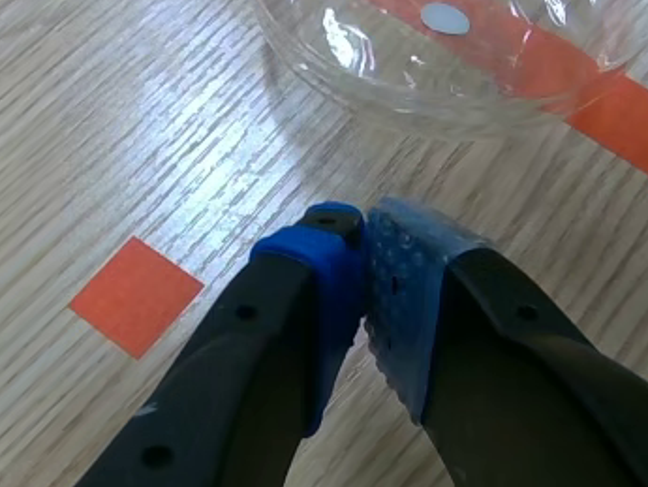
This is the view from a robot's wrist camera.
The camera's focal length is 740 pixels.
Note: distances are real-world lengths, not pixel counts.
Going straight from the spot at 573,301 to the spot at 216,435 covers ninety-nine millimetres.
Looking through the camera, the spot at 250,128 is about one hundred sixty-seven millimetres away.
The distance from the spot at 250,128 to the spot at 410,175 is thirty-eight millimetres.
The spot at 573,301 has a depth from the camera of one hundred forty-nine millimetres.
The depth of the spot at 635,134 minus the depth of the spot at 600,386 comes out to eighty-seven millimetres.
